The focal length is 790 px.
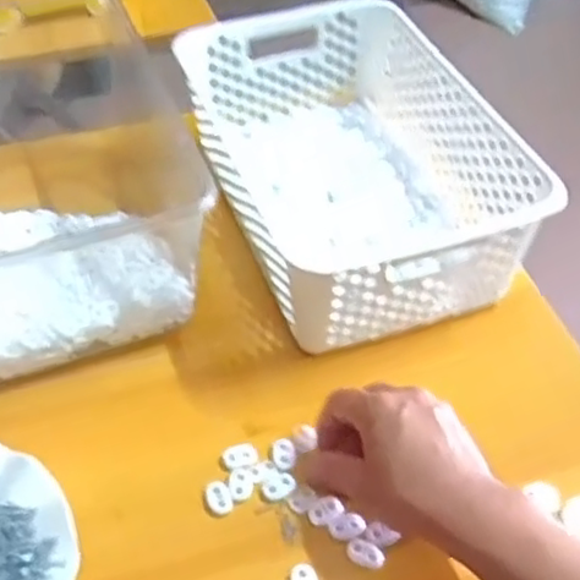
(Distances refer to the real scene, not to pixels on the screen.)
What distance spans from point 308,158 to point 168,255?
16.5 centimetres

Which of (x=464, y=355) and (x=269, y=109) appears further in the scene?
(x=269, y=109)

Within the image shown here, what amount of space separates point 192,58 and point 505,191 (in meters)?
0.286

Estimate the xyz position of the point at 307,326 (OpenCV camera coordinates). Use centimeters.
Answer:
(1.3, 2.6, 56.3)

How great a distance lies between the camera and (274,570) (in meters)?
0.487

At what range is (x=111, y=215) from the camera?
2.247 feet

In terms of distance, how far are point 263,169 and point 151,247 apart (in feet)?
0.430

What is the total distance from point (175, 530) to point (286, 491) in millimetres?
76

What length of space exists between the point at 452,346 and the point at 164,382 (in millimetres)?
229

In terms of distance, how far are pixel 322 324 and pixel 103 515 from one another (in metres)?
0.196

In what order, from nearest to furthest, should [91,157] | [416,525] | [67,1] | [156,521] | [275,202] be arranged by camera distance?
1. [416,525]
2. [156,521]
3. [275,202]
4. [91,157]
5. [67,1]

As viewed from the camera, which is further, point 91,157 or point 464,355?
point 91,157

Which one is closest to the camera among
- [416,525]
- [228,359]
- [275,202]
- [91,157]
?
[416,525]

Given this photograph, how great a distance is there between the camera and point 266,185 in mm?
680

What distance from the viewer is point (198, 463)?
53.1 centimetres

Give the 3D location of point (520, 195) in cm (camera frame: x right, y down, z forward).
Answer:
(17.3, -7.1, 60.3)

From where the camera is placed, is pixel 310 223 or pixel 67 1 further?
pixel 67 1

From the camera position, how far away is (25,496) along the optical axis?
0.493 m

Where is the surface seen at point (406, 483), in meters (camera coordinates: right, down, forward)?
(0.064, 0.107, 0.435)

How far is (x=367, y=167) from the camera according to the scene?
2.259 ft

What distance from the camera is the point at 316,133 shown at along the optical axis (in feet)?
2.416

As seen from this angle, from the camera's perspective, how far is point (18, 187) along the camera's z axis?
2.355ft

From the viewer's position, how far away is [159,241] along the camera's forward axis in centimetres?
63.8
